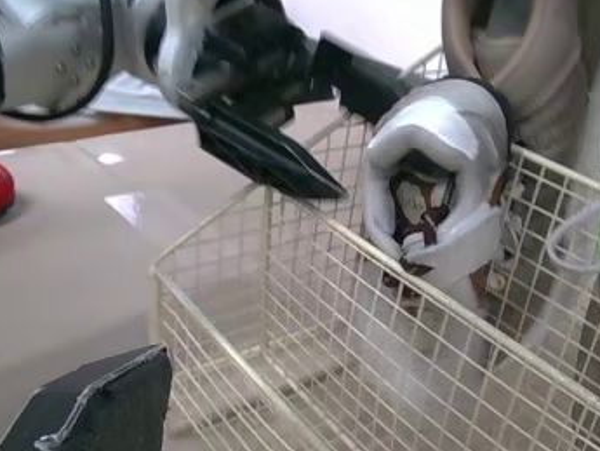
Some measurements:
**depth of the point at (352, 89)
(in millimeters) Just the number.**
334

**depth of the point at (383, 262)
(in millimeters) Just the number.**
261

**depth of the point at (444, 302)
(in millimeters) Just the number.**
240

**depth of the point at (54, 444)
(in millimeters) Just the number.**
68

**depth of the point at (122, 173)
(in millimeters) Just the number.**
656

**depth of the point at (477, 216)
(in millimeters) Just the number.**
251

